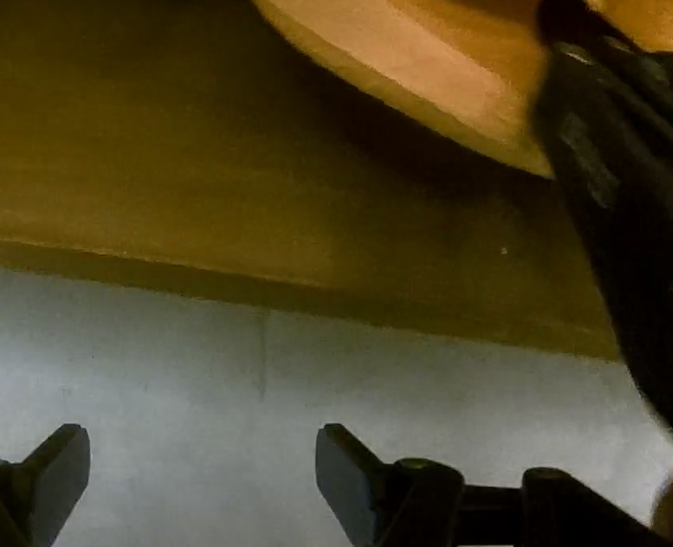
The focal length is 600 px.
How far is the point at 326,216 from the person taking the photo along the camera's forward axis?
0.548 ft

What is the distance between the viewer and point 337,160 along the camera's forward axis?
180 mm

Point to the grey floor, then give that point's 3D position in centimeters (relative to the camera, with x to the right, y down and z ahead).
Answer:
[136,374], at (-7.9, 4.0, 22.9)

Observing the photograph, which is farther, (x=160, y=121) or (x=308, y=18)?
(x=160, y=121)

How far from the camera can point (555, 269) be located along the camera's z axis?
0.18m

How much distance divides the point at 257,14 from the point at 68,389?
0.16 m

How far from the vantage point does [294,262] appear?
15.5 cm

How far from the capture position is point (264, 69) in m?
0.20

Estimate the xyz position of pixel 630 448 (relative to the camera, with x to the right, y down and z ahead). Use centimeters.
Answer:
(16.1, 8.8, 28.6)

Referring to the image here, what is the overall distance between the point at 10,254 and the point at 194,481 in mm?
117

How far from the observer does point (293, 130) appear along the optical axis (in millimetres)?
182

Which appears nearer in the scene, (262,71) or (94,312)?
(262,71)

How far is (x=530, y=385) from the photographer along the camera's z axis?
285 millimetres

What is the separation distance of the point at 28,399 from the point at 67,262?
0.322 feet

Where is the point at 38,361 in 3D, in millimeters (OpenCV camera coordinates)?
(-118, 35, 218)

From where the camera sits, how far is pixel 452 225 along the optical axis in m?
0.18

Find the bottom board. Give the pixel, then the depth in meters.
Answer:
[56, 132], 0.157 meters

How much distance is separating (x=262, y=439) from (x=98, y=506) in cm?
6.9

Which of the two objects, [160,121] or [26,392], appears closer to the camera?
[160,121]
